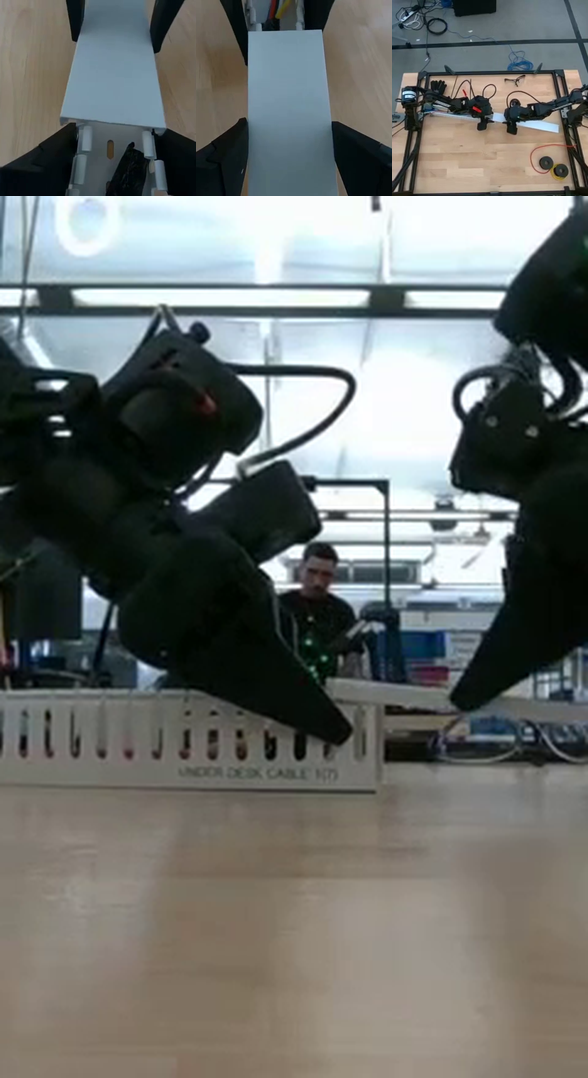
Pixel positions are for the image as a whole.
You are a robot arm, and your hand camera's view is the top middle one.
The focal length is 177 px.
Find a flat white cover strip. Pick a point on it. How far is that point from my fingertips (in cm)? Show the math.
Where the fingertips would meet: at (288, 128), depth ≈ 10.9 cm
Flat white cover strip: at (286, 98), depth ≈ 11.2 cm
Forward = object depth - fingertip depth = 11.2 - 10.9 = 0.3 cm
Right of the fingertips ≈ -0.1 cm
Down from the fingertips ≈ -1.9 cm
Total distance = sqrt(forward^2 + right^2 + down^2) = sqrt(0.3^2 + (-0.1)^2 + (-1.9)^2) = 1.9 cm
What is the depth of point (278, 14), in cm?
14.1
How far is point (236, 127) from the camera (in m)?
0.094
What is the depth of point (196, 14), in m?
0.192
